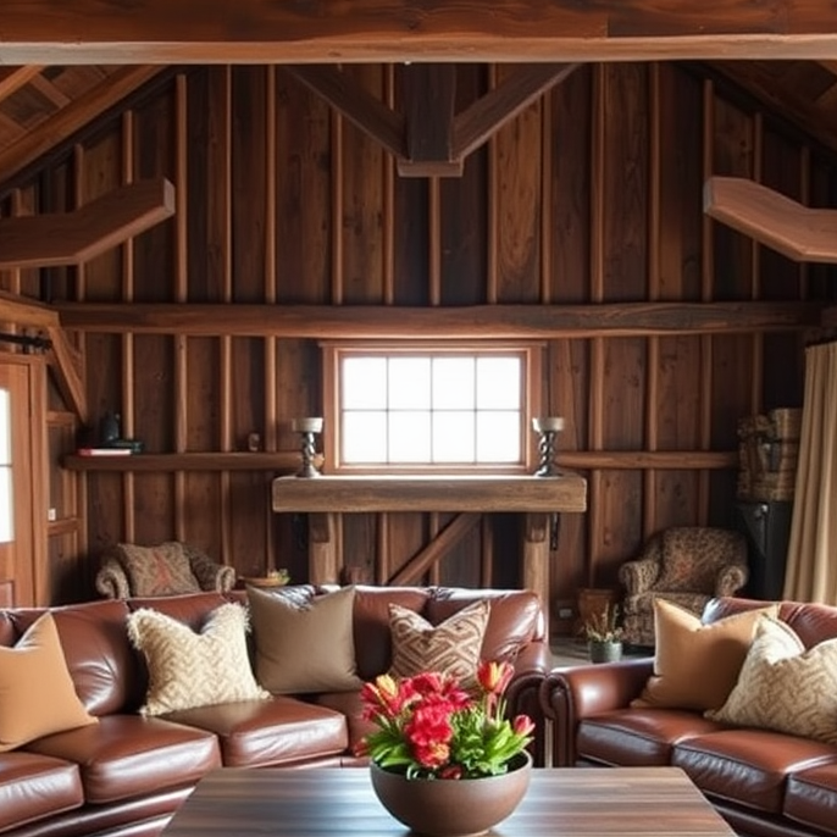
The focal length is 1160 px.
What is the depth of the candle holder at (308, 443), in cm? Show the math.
Edge pixels: (310, 416), (307, 478)
Physical size ≈ 39.7 cm
Size in pixels = √((310 - 307)² + (478 - 416)²) = 62 px
Depth = focal length · physical size / size in pixels = 1160 · 39.7 / 62 = 742.8 cm
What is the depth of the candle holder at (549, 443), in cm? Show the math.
Edge pixels: (549, 416), (549, 477)
Physical size ≈ 38.9 cm
Size in pixels = 477 - 416 = 61 px
Depth = focal length · physical size / size in pixels = 1160 · 38.9 / 61 = 739.7 cm
